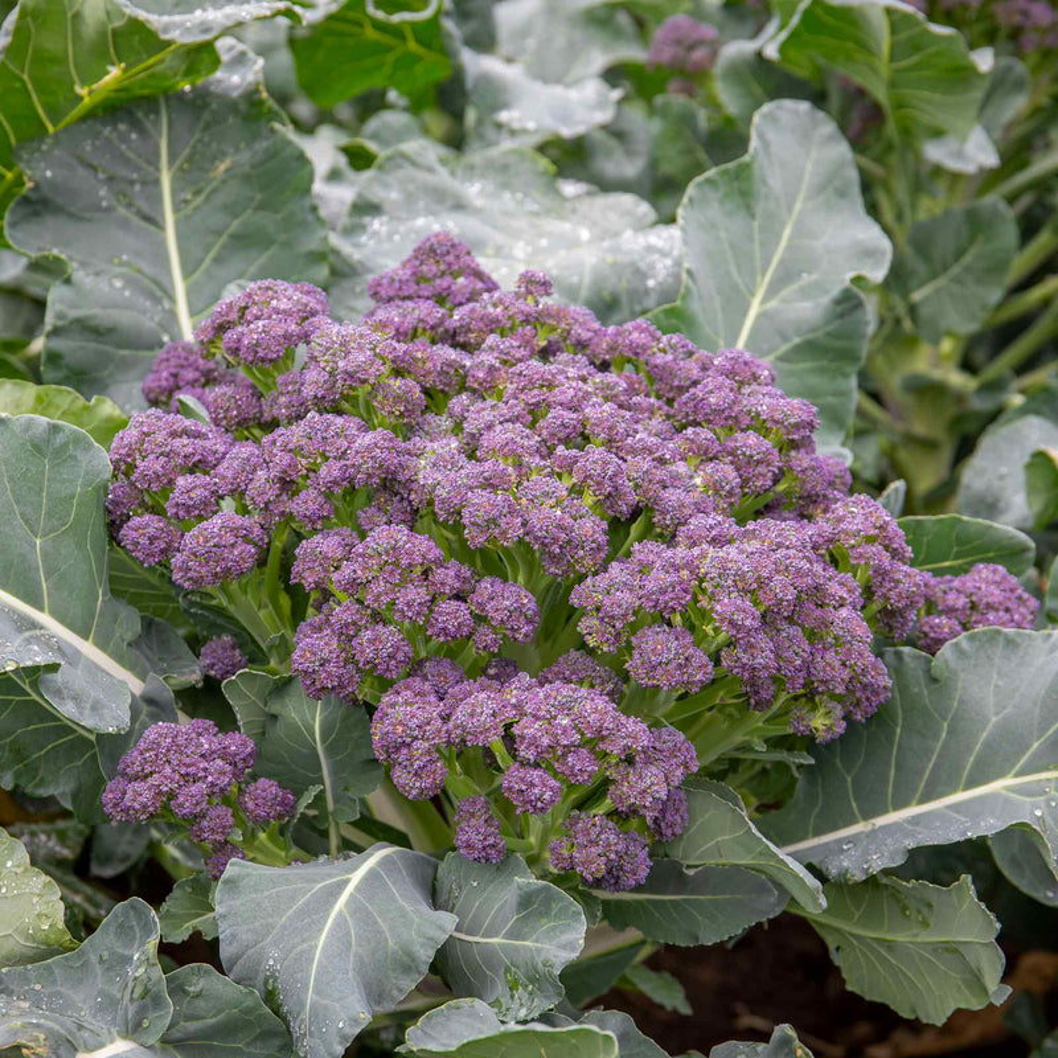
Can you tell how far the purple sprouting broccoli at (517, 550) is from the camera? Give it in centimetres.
48.3 cm
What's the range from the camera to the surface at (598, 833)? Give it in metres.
0.463 m
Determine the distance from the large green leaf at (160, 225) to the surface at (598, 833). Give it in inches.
10.8 in
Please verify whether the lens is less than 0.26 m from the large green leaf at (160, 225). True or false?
false
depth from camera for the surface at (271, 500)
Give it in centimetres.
49.0 cm
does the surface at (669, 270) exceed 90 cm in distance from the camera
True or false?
false
